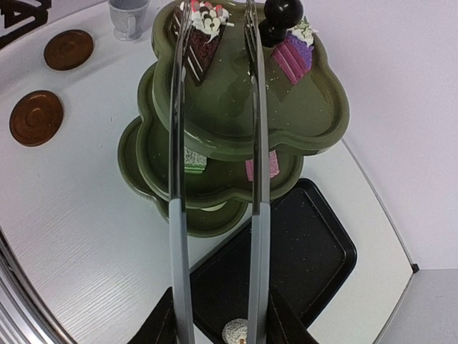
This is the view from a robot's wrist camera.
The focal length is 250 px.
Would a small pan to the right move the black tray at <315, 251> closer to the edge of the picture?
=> no
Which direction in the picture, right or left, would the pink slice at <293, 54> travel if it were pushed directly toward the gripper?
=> left
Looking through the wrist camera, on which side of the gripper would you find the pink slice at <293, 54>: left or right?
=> right
